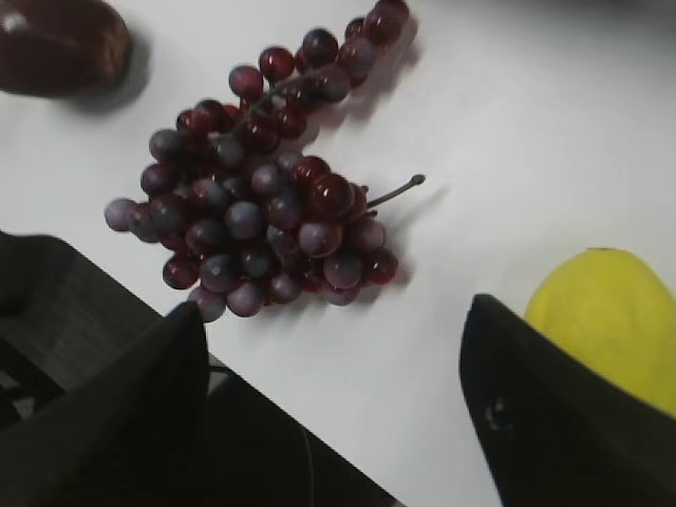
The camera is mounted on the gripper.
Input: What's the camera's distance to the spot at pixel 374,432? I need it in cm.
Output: Roughly 26.8 centimetres
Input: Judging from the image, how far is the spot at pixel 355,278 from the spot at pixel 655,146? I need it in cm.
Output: Roughly 14.1 centimetres
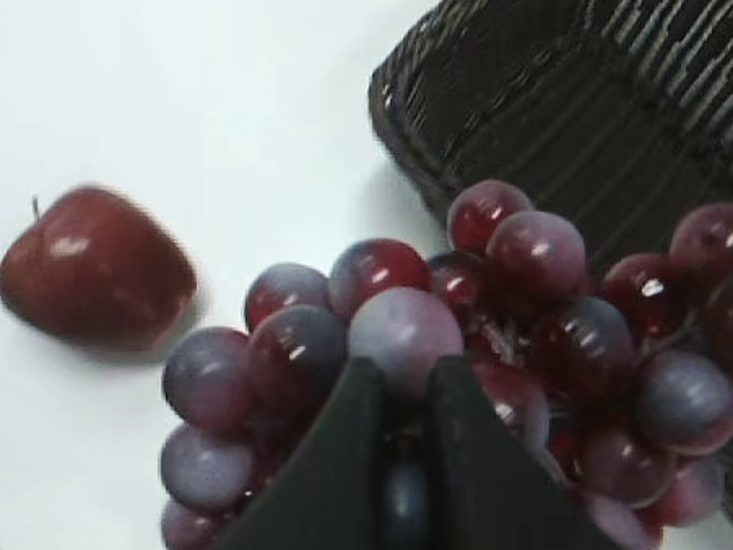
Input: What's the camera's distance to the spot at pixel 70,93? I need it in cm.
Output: Roughly 46.0 centimetres
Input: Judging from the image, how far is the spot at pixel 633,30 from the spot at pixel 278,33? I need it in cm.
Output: Roughly 19.9 centimetres
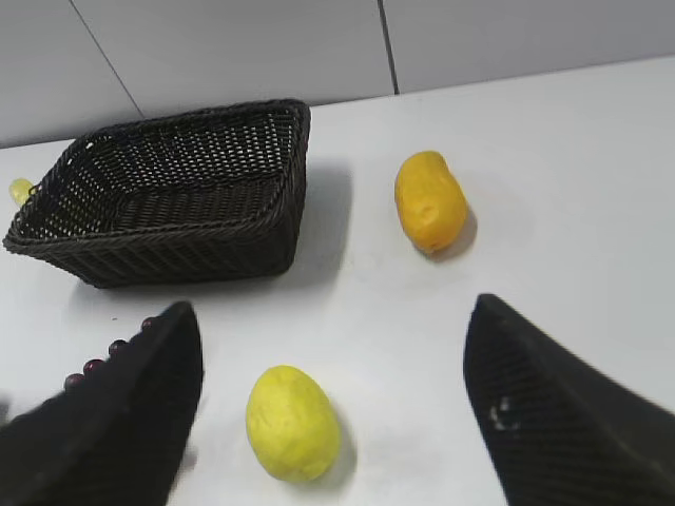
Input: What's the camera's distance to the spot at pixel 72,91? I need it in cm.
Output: Roughly 74.6 centimetres
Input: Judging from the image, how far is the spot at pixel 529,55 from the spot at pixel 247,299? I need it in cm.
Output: Roughly 41.7 centimetres
